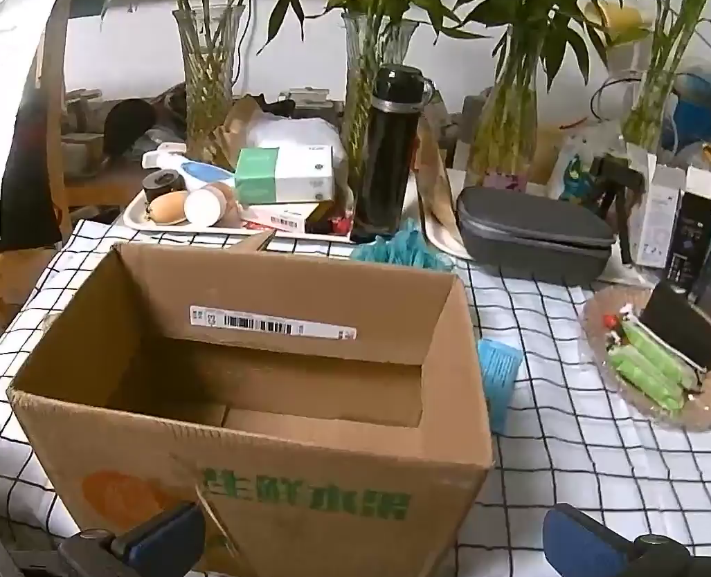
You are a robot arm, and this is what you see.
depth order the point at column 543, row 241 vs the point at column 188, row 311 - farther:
The point at column 543, row 241
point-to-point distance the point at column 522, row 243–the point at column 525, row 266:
4 cm
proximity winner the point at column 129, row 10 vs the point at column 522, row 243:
The point at column 522, row 243
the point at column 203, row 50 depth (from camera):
72 cm
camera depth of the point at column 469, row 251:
66 cm
